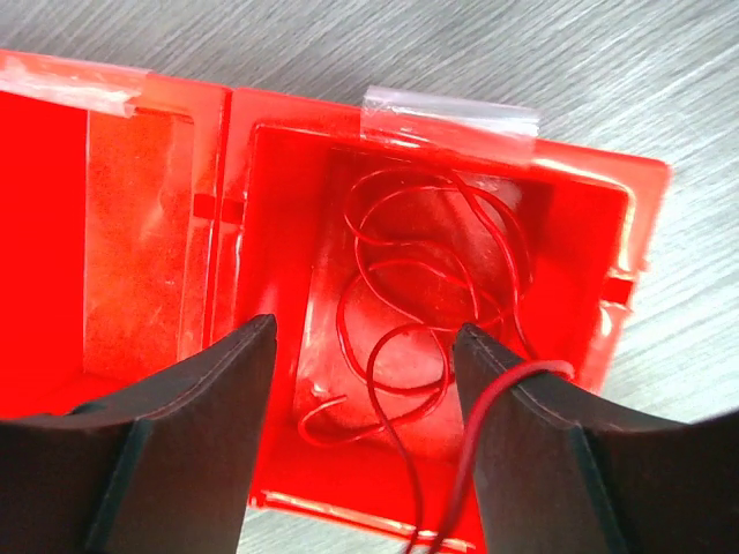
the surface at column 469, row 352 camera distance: 12.8 centimeters
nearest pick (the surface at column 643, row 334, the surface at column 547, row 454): the surface at column 547, row 454
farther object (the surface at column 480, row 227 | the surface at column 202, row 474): the surface at column 480, row 227
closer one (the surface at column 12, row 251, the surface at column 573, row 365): the surface at column 573, row 365
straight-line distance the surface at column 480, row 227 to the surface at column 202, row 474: 14.9 centimeters
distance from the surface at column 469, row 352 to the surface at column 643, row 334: 11.7 centimeters
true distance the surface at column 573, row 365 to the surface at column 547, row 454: 7.1 centimeters
